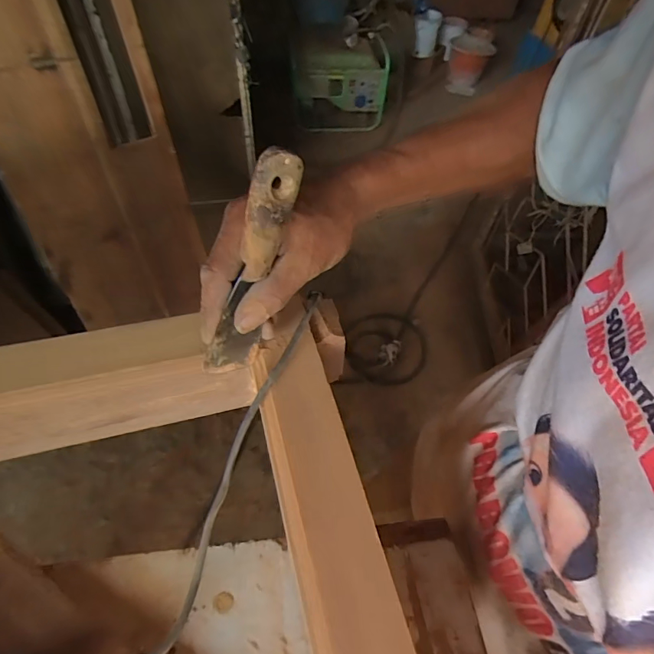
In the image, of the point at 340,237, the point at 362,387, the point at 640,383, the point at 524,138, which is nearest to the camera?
the point at 640,383

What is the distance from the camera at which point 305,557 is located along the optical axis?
263 mm

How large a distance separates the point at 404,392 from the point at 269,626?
1178 millimetres

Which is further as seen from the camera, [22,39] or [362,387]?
[362,387]

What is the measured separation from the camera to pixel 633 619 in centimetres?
21.3

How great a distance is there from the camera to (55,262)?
3.749 feet

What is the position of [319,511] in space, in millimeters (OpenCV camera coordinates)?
(-5, 119, 278)

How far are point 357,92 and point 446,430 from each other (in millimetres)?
2007

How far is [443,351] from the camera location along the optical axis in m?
1.656

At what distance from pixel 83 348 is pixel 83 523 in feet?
3.485

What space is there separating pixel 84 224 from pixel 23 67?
35.7 cm

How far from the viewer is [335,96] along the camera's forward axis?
6.780 feet

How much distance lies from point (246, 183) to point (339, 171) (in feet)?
4.975

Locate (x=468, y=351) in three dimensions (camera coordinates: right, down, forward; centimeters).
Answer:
(53.5, 9.4, 163.4)

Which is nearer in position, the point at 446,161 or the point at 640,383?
the point at 640,383

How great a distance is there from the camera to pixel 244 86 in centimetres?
138.7

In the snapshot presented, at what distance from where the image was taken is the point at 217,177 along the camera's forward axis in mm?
1643

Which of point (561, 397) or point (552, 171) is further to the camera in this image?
point (552, 171)

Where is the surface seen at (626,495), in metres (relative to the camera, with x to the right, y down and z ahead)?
(0.137, 0.077, 0.197)

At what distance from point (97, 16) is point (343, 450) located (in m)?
1.424

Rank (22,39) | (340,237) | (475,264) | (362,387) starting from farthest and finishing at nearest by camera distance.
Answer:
(475,264)
(362,387)
(22,39)
(340,237)

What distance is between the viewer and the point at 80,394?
0.330m

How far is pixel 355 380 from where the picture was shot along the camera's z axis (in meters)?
1.430
